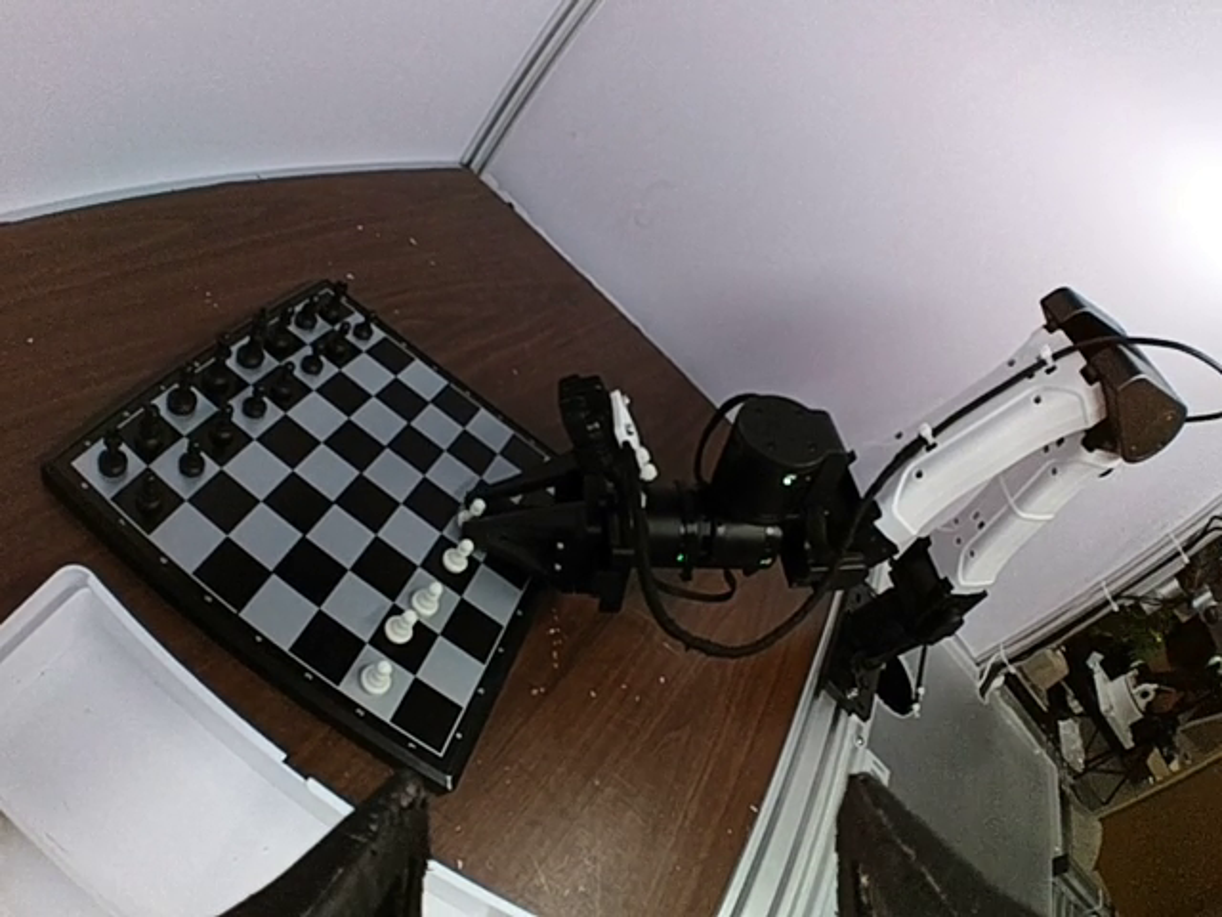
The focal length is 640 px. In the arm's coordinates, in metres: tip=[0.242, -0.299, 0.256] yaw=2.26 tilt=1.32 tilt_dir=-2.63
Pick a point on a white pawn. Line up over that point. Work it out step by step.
White pawn: at (375, 677)
Spot straight below the gripper: (339, 914)
Gap right in the image ≈ -0.012 m, after correcting for the viewing angle (in raw pixels, the point is right of the landing spot)
Gap up in the image ≈ 0.119 m
Image right, in the arm's axes = (cos(yaw), sin(yaw)) = (cos(2.26), sin(2.26)) = (-0.636, 0.772)
Image up, in the arm's axes = (-sin(yaw), cos(yaw)) = (-0.772, -0.636)
Move = gap right * image right + gap up * image up = -0.012 * (-0.636, 0.772) + 0.119 * (-0.772, -0.636) = (-0.084, -0.085) m
New position = tip + move = (0.242, -0.299) + (-0.084, -0.085) = (0.158, -0.384) m
Length of the move = sqrt((-0.084)^2 + (-0.085)^2) = 0.120 m
Lined up before moving (within 0.02 m)? 0.120 >= 0.02, so no
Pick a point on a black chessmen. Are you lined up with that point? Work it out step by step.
Black chessmen: at (111, 459)
Spot straight below the gripper: (339, 914)
Gap right in the image ≈ -0.193 m
Gap up in the image ≈ 0.168 m
Image right, in the arm's axes = (cos(yaw), sin(yaw)) = (cos(2.26), sin(2.26)) = (-0.636, 0.772)
Image up, in the arm's axes = (-sin(yaw), cos(yaw)) = (-0.772, -0.636)
Move = gap right * image right + gap up * image up = -0.193 * (-0.636, 0.772) + 0.168 * (-0.772, -0.636) = (-0.007, -0.256) m
New position = tip + move = (0.242, -0.299) + (-0.007, -0.256) = (0.235, -0.555) m
Length of the move = sqrt((-0.007)^2 + (-0.256)^2) = 0.256 m
Lined up (within 0.02 m)? 0.256 >= 0.02, so no
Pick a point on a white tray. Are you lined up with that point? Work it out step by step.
White tray: at (149, 807)
Spot straight below the gripper: (339, 914)
Gap right in the image ≈ -0.098 m
Gap up in the image ≈ 0.018 m
Image right, in the arm's axes = (cos(yaw), sin(yaw)) = (cos(2.26), sin(2.26)) = (-0.636, 0.772)
Image up, in the arm's axes = (-sin(yaw), cos(yaw)) = (-0.772, -0.636)
Move = gap right * image right + gap up * image up = -0.098 * (-0.636, 0.772) + 0.018 * (-0.772, -0.636) = (0.048, -0.087) m
New position = tip + move = (0.242, -0.299) + (0.048, -0.087) = (0.290, -0.386) m
Length of the move = sqrt(0.048^2 + (-0.087)^2) = 0.099 m
Lined up (within 0.02 m)? 0.099 >= 0.02, so no
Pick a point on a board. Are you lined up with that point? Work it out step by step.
Board: at (308, 533)
Spot straight below the gripper: (339, 914)
Gap right in the image ≈ -0.073 m
Gap up in the image ≈ 0.190 m
Image right, in the arm's axes = (cos(yaw), sin(yaw)) = (cos(2.26), sin(2.26)) = (-0.636, 0.772)
Image up, in the arm's axes = (-sin(yaw), cos(yaw)) = (-0.772, -0.636)
Move = gap right * image right + gap up * image up = -0.073 * (-0.636, 0.772) + 0.190 * (-0.772, -0.636) = (-0.100, -0.177) m
New position = tip + move = (0.242, -0.299) + (-0.100, -0.177) = (0.142, -0.476) m
Length of the move = sqrt((-0.100)^2 + (-0.177)^2) = 0.203 m
Lined up (within 0.02 m)? 0.203 >= 0.02, so no
